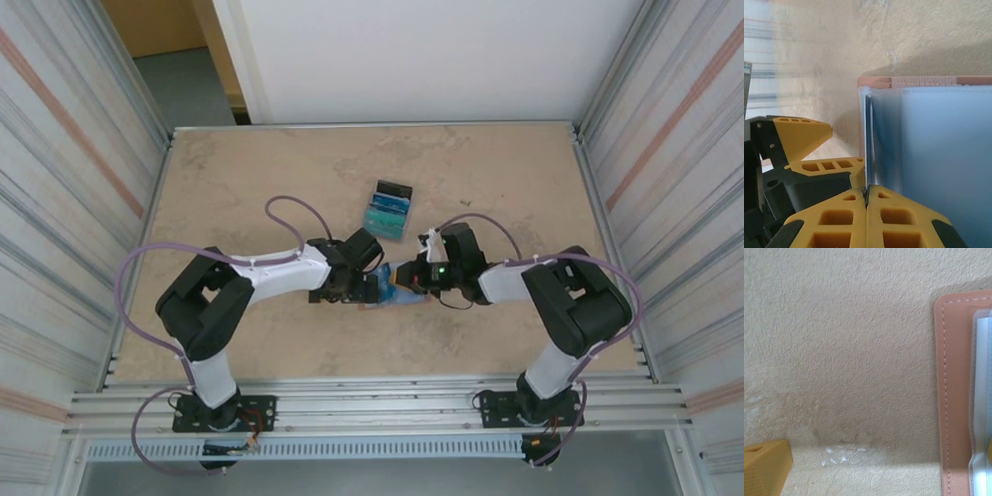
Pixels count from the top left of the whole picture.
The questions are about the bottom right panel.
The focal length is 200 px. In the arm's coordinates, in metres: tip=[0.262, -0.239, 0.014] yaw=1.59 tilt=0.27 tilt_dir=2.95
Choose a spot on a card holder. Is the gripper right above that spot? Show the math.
Card holder: pixel (952, 392)
Going straight down, the gripper lands at: (886, 442)
Offset right in the image ≈ 0.028 m
Offset up in the image ≈ 0.025 m
Image right, in the arm's axes = (cos(yaw), sin(yaw)) = (cos(1.59), sin(1.59)) = (-0.019, 1.000)
Image up, in the arm's axes = (-sin(yaw), cos(yaw)) = (-1.000, -0.019)
Move = offset right × image right + offset up × image up = 0.028 × (-0.019, 1.000) + 0.025 × (-1.000, -0.019) = (-0.026, 0.028) m
Target = tip + move = (0.262, -0.239) + (-0.026, 0.028) = (0.236, -0.211) m
Distance to move = √((-0.026)² + 0.028²) = 0.038 m
Lined up (within 0.02 m)? 0.038 ≥ 0.02, so no
